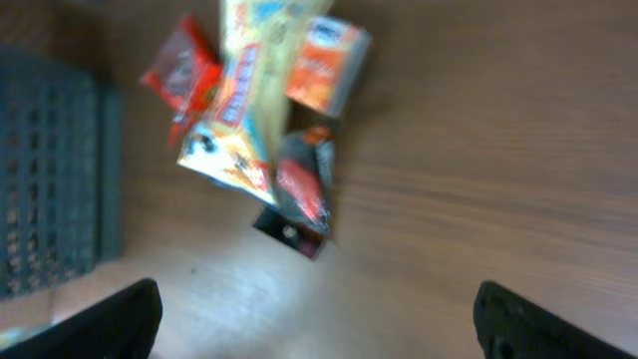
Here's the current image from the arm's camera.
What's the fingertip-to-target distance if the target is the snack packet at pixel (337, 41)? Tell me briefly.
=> Looks like 0.231 m.
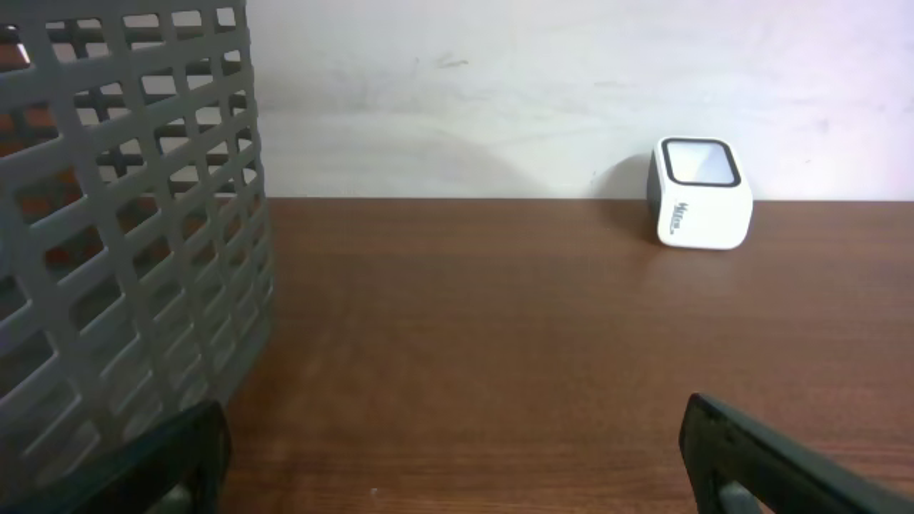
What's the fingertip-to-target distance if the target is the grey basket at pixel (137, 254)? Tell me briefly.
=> Looks like 0.193 m.
